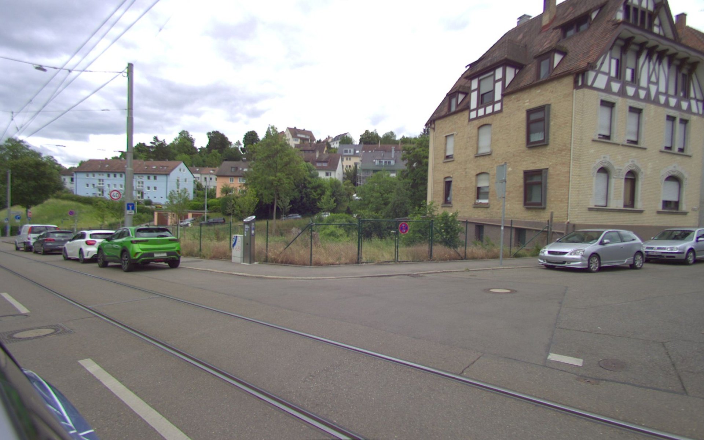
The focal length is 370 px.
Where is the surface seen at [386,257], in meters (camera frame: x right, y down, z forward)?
(1.55, 1.47, 14.19)

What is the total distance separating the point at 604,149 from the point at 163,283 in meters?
19.8

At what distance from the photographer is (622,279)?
10450 millimetres

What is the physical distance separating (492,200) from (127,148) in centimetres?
2197

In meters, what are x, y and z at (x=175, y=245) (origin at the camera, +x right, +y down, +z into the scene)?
(-6.11, 0.92, 13.07)

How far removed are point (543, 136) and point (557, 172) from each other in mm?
2040

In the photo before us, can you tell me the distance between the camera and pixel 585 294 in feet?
25.9

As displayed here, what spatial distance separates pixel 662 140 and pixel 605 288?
52.7 ft

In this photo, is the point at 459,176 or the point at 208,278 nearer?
the point at 208,278

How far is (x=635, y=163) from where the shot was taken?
18.6m

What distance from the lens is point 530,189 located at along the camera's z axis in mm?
19733

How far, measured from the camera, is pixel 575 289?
8660 millimetres

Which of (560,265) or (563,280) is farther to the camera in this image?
(560,265)

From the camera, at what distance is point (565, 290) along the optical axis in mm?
8465

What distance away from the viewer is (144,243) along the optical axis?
12378 millimetres

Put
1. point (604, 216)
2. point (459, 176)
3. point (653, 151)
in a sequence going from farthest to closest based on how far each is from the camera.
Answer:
1. point (459, 176)
2. point (653, 151)
3. point (604, 216)

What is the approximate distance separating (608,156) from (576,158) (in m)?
1.97

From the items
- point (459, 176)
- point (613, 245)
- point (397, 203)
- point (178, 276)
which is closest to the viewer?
point (178, 276)

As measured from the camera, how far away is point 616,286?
9.17 meters

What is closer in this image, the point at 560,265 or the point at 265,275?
the point at 265,275

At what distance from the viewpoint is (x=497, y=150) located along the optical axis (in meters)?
21.8

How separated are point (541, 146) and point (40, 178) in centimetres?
9217

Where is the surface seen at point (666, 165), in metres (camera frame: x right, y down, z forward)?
(17.20, -2.76, 19.69)
